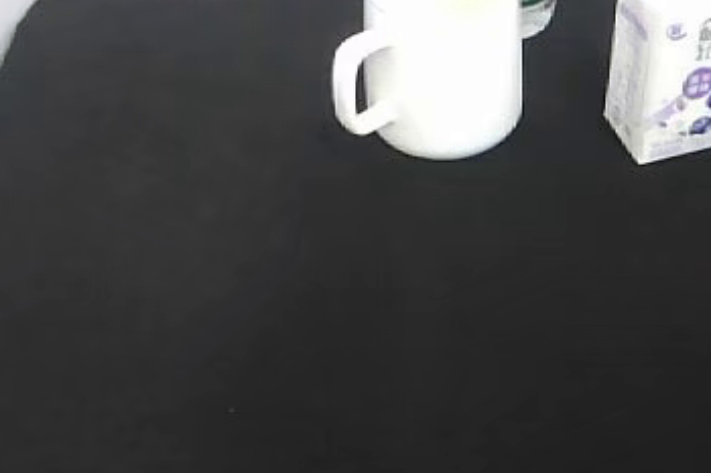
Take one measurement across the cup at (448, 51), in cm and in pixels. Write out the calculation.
Actual span ≈ 9.8 cm
Endpoints: (338, 51), (521, 51)
Span in the image = 521 - 338 = 183 px
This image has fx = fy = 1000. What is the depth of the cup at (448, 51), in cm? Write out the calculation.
Distance = focal length × actual span / span in the image = 1000 × 9.8 / 183 = 53.6 cm
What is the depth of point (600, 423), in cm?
42.3
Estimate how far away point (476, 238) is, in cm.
50.5
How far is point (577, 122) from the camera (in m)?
0.571
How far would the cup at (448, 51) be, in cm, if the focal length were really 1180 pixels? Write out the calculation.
Distance = focal length × actual span / span in the image = 1180 × 9.8 / 183 = 63.2 cm
